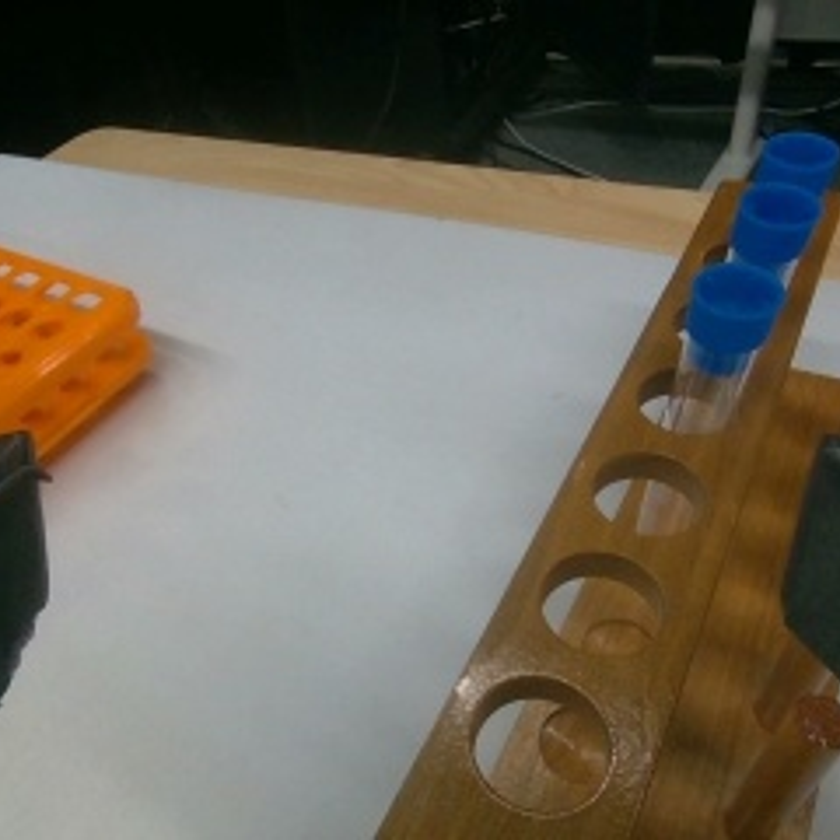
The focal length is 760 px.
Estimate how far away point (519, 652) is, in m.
0.138
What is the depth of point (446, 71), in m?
1.570
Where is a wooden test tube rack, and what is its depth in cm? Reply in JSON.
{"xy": [621, 687], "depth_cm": 13.0}
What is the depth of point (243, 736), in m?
0.226
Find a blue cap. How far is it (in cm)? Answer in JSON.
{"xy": [775, 218], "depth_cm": 17.0}
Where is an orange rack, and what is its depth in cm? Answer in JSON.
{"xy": [8, 341], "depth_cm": 31.7}
